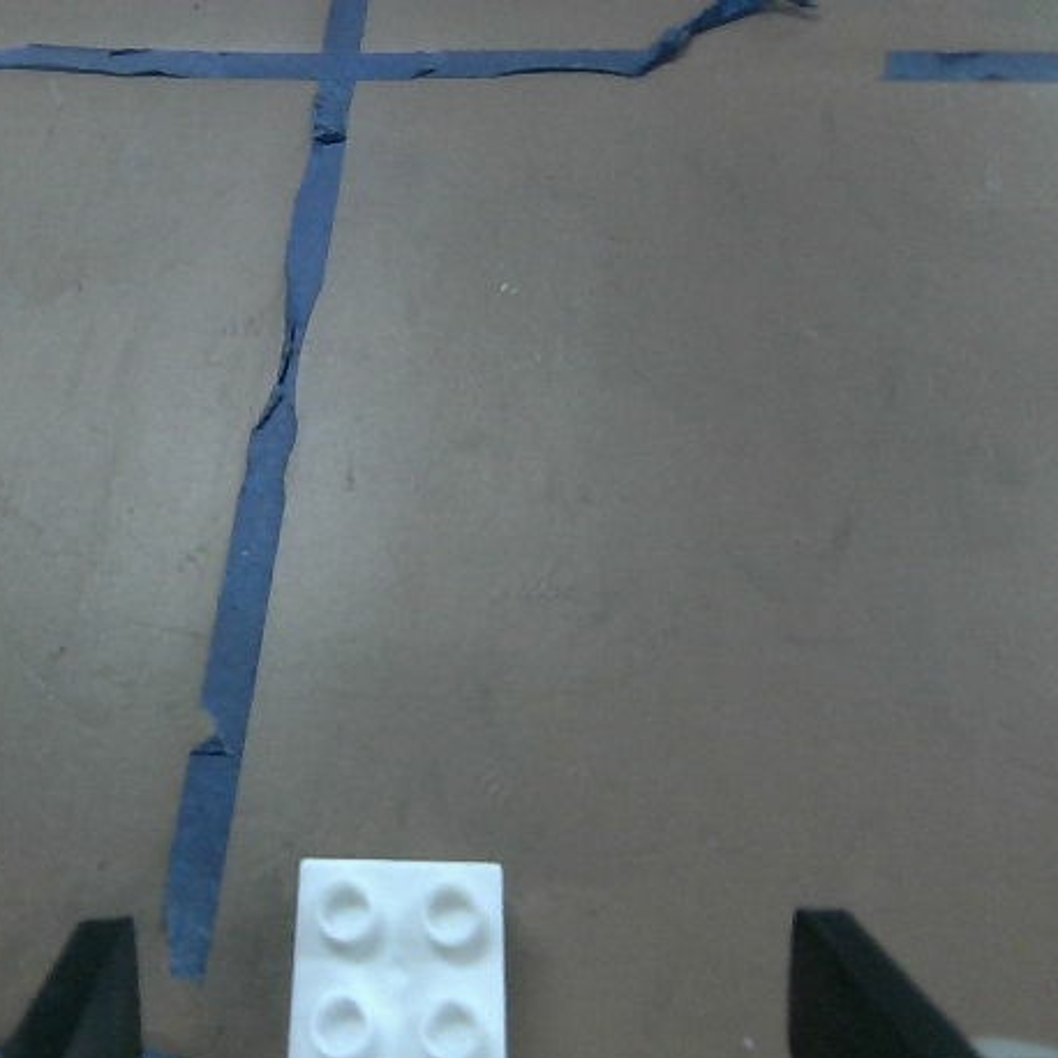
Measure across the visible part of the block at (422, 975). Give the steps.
True size ≈ 3.1 cm
Edge pixels: (294, 972), (502, 977)
Size in pixels = sqrt((502 - 294)^2 + (977 - 972)^2) = 208 px
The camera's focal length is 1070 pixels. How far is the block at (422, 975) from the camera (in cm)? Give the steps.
Distance from the camera = focal length * true size / size in pixels = 1070 * 3.1 / 208 = 15.9 cm
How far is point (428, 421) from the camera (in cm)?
22.8
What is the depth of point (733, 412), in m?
0.22
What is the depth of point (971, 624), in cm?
19.7
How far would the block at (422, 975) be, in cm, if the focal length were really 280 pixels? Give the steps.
Distance from the camera = focal length * true size / size in pixels = 280 * 3.1 / 208 = 4.2 cm
